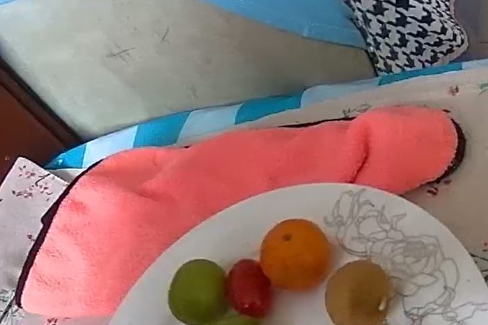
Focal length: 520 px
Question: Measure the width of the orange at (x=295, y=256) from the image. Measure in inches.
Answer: 1.3 inches

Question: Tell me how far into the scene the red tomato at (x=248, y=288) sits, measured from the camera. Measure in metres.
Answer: 0.238 metres

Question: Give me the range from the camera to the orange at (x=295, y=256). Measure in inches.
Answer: 8.9 inches

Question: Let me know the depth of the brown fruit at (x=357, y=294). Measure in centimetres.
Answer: 20.0 centimetres

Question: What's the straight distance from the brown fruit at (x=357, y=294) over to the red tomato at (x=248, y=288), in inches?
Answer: 2.2 inches

